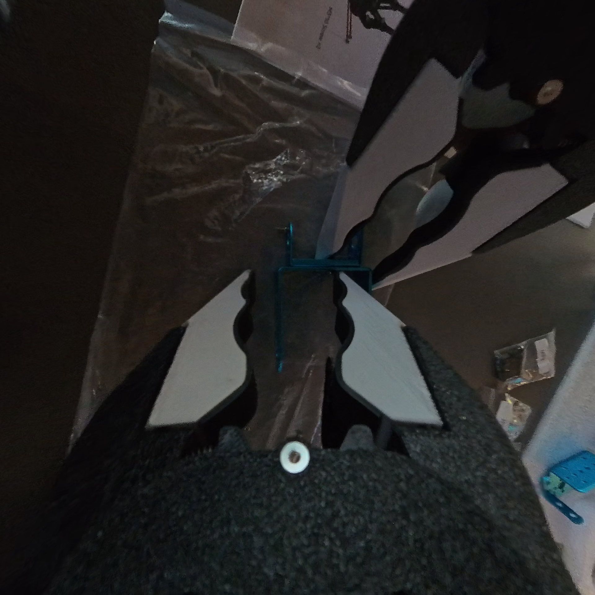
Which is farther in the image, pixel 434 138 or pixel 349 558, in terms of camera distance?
pixel 434 138

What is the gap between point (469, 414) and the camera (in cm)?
6.4

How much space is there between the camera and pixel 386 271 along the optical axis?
14.2 centimetres

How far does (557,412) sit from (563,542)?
152 millimetres

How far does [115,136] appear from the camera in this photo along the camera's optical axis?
0.136 m

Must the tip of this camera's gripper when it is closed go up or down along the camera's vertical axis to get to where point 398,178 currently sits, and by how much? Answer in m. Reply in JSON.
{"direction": "up", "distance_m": 0.036}

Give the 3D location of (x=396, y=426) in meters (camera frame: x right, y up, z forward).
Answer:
(0.024, -0.032, 0.061)

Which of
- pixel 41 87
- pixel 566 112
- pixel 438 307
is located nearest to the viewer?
pixel 566 112

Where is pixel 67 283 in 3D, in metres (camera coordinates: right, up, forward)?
(-0.132, 0.008, 0.143)

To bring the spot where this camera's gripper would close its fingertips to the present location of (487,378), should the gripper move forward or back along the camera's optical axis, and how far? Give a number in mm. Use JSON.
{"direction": "forward", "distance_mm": 55}

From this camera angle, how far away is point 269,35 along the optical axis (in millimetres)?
140

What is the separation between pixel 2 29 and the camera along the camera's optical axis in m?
0.121

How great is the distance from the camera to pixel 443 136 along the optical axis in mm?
92

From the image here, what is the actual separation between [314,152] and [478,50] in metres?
0.092

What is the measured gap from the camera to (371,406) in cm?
6.5

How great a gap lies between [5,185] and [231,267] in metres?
0.121

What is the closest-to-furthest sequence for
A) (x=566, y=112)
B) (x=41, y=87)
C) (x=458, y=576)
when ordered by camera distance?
(x=458, y=576), (x=566, y=112), (x=41, y=87)

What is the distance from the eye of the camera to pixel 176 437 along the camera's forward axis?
5.9 centimetres

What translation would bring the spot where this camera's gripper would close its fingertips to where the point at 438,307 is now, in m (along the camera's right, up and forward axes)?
(0.107, -0.023, 0.036)

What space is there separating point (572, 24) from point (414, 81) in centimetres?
3.8

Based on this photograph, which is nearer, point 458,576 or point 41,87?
point 458,576

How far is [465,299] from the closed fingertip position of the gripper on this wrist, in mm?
137

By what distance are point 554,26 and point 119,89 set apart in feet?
0.593

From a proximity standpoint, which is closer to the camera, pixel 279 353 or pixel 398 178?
pixel 398 178

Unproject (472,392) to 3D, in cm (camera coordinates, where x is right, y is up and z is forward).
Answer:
(4.8, -2.6, 6.9)

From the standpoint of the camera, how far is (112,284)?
147 millimetres
